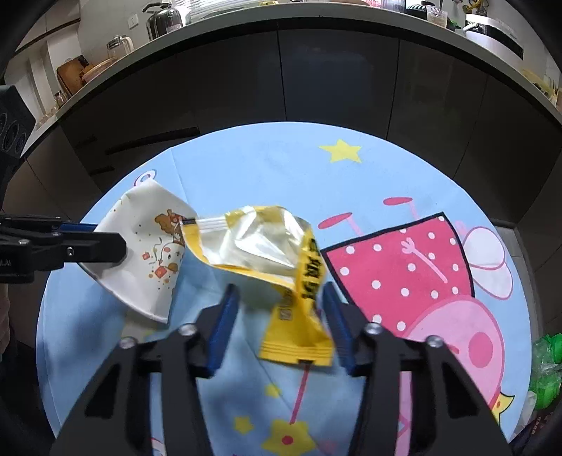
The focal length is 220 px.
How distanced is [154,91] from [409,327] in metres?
0.940

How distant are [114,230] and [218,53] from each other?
65.7 cm

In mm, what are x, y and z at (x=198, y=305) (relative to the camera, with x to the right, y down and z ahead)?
(-60, 52, 141)

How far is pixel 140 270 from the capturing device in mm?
115

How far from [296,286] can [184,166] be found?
0.746 feet

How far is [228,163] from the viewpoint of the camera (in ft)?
0.785

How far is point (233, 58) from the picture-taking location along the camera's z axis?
0.478 m

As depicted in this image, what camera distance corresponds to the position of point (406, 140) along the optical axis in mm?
599

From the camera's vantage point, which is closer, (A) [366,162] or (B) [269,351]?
(B) [269,351]

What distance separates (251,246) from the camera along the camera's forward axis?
11.4cm

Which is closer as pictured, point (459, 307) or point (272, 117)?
point (459, 307)

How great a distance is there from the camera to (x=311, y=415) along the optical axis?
0.092 meters

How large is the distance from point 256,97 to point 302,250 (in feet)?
2.155

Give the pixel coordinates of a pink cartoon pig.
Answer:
(457, 330)

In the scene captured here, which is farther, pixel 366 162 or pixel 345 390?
pixel 366 162

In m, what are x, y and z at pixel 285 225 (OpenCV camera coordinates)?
(0.002, -0.005, 0.119)

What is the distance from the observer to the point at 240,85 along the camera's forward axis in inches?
21.84

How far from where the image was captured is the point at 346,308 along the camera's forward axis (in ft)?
0.300
